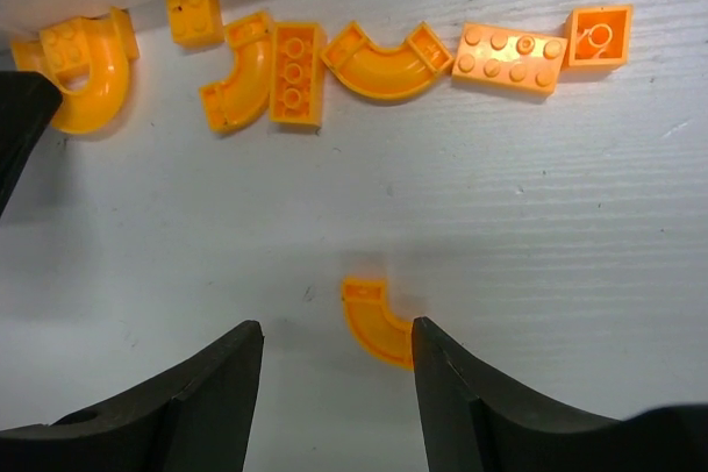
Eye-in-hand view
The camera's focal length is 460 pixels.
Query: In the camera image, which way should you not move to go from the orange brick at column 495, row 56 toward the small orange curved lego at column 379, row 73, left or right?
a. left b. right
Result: b. right
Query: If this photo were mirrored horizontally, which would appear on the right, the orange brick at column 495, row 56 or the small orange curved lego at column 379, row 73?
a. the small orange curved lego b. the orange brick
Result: a. the small orange curved lego
